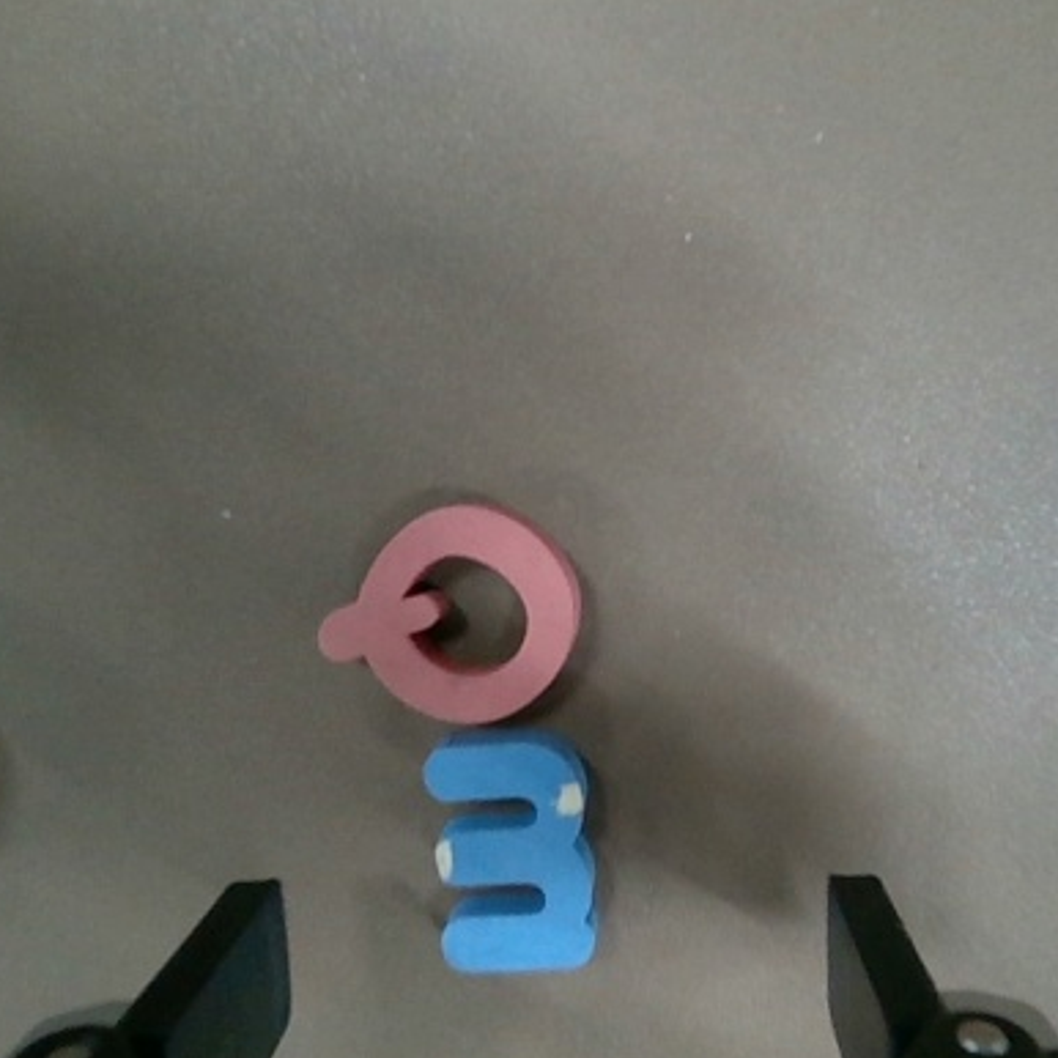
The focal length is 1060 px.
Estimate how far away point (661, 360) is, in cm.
15.9
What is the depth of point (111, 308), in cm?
16.4
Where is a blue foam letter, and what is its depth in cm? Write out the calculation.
Position in the image: (538, 930)
Opposite edges: (503, 731), (520, 971)
Apparent size = √((520 - 503)² + (971 - 731)²) = 241 px
True size ≈ 3.8 cm
Depth = focal length · true size / apparent size = 1060 · 3.8 / 241 = 16.7 cm
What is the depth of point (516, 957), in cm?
16.3
